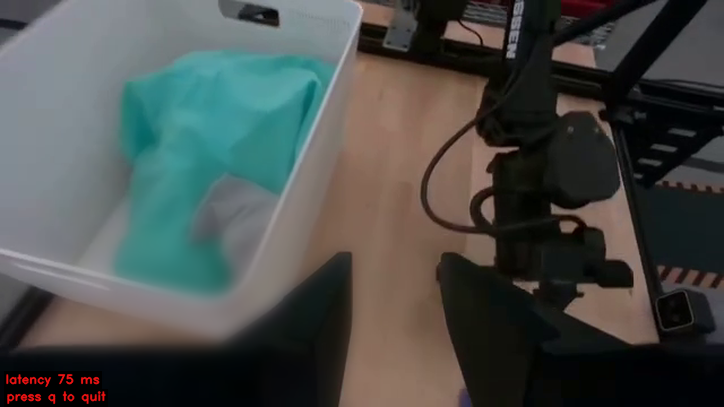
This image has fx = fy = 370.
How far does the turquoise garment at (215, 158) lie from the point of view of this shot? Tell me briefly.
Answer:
Approximately 399 millimetres.
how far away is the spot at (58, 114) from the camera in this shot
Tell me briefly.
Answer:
378 millimetres, roughly.
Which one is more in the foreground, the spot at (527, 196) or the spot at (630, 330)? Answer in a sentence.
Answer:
The spot at (527, 196) is closest.
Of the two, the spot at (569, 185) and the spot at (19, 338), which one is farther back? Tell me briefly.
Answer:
Farther: the spot at (19, 338)
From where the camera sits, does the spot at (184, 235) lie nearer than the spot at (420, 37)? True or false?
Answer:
True
